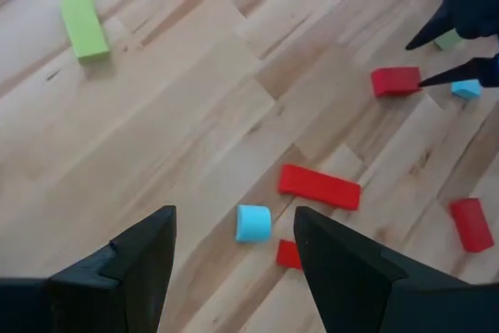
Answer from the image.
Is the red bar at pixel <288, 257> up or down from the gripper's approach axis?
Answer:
Down
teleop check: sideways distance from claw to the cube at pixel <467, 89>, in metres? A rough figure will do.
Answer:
Right: 0.32 metres
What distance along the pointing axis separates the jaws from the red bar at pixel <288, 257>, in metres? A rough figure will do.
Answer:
0.15 metres
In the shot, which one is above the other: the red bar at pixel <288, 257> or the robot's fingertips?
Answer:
The robot's fingertips
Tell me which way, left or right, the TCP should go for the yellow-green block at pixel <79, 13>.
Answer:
Left
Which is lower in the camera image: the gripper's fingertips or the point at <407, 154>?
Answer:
The gripper's fingertips
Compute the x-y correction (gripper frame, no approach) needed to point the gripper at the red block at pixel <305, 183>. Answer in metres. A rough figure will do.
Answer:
Right: 0.08 metres, then down: 0.07 metres
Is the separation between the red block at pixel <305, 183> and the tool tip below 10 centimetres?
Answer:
No
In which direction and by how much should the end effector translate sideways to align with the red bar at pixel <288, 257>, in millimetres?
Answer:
Right: 64 millimetres
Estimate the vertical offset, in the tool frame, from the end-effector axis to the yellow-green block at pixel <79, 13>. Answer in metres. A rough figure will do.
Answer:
Up: 0.10 metres
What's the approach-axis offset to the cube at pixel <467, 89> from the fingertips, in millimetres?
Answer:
304 millimetres
